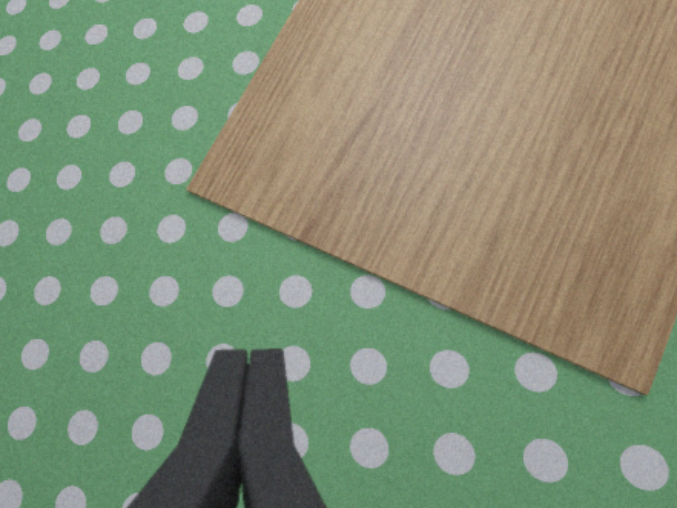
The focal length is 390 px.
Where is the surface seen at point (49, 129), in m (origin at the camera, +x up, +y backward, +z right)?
(0.074, -0.217, -0.173)

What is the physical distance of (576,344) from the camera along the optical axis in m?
0.17

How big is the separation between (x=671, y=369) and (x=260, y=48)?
243 millimetres

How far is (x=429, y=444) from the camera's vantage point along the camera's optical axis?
0.525 feet

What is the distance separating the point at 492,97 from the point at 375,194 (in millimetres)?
73

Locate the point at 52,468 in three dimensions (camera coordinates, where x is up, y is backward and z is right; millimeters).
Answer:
(-100, -158, -133)

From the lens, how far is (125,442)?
0.529ft

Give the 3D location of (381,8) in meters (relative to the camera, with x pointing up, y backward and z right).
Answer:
(0.131, -0.227, 0.020)

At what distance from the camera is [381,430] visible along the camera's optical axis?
16.2 cm

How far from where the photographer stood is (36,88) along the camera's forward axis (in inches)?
8.96

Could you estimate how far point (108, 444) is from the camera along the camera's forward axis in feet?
0.53

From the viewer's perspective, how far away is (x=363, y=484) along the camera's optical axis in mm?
155

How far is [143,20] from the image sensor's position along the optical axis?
0.24 meters

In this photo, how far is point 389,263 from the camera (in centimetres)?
18.2
